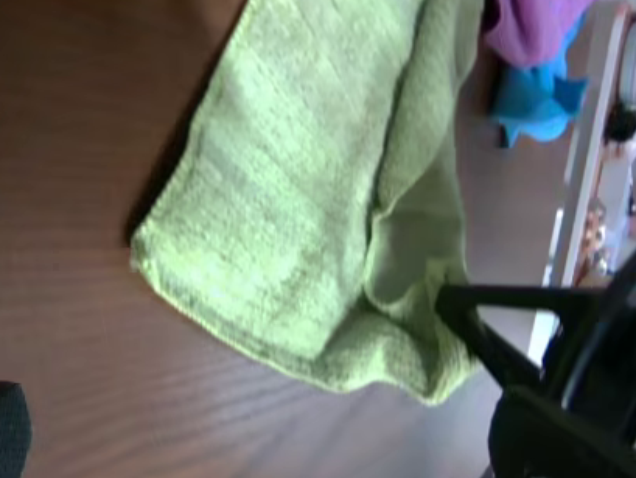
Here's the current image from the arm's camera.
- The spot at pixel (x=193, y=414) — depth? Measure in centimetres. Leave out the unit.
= 19.4
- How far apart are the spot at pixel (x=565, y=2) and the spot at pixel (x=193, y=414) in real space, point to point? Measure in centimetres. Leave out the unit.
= 46.2
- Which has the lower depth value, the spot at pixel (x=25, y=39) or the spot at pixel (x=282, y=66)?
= spot at pixel (x=25, y=39)
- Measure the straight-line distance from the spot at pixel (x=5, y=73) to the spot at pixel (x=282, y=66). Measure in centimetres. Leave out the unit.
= 10.5
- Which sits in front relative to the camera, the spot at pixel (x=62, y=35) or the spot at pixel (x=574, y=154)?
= spot at pixel (x=62, y=35)
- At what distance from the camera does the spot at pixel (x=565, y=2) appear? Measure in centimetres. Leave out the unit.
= 46.0
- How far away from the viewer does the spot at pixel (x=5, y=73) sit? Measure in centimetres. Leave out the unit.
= 10.9
